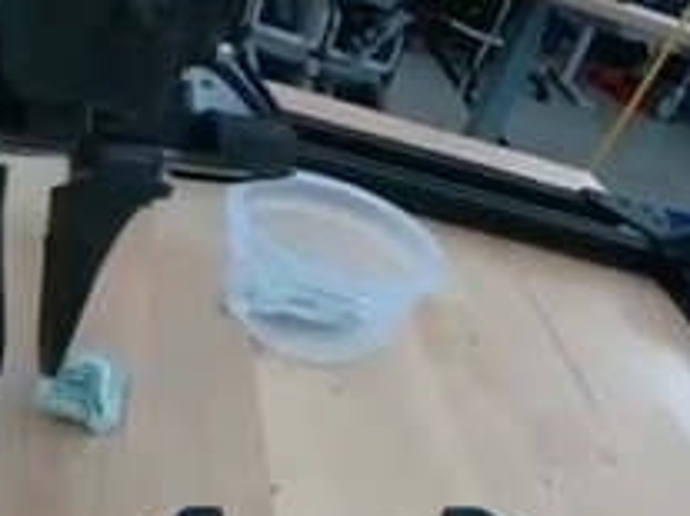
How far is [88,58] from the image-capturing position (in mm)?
309

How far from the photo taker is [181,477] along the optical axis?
15.24 inches

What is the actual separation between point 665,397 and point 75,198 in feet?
1.192

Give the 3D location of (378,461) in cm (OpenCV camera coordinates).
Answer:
(1.3, 8.4, 44.2)

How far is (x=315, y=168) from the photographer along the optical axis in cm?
67.6

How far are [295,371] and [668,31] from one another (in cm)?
195.6

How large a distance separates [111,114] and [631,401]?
346mm

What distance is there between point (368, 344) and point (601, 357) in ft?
0.569

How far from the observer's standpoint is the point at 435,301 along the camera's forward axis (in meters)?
0.596

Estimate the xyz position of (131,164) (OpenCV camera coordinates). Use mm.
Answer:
(-71, -31, 357)

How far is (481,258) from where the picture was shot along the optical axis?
67.2cm

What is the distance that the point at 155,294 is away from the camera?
49.6 cm

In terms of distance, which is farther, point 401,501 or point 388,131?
point 388,131

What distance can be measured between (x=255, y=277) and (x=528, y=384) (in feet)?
0.528

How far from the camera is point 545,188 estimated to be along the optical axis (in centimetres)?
76.5

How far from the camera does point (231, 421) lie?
16.93 inches

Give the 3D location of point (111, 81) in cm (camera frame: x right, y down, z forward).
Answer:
(-6.9, -5.1, 31.5)

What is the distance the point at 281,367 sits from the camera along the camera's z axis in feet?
1.572

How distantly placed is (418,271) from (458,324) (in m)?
0.089
